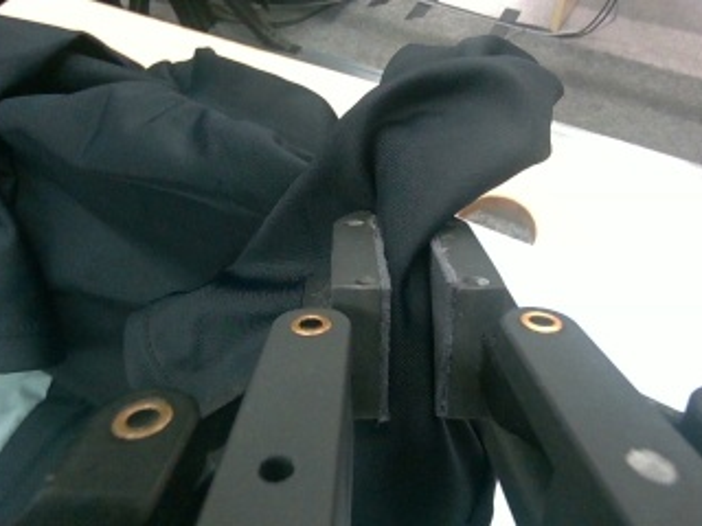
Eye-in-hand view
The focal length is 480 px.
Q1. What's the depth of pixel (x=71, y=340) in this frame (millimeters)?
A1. 182

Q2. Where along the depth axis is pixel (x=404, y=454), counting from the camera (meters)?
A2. 0.09

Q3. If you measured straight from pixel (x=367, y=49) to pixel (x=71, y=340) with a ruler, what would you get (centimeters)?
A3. 137

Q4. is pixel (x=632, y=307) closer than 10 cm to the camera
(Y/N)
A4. N

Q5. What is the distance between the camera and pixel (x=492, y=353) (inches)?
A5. 3

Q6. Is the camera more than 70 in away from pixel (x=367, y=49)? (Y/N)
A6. N

